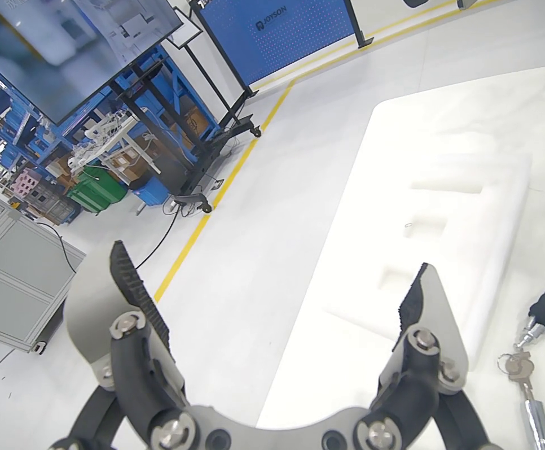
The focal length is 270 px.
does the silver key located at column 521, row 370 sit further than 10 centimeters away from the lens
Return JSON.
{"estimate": true}
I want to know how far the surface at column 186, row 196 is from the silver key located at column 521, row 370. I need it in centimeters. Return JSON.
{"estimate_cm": 227.8}
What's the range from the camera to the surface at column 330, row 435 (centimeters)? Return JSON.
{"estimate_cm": 5.5}
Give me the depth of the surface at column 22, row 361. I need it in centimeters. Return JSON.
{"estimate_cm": 225.3}
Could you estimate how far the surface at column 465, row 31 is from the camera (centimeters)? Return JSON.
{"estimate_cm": 197.6}
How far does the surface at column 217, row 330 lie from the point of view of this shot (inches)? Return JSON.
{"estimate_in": 51.4}
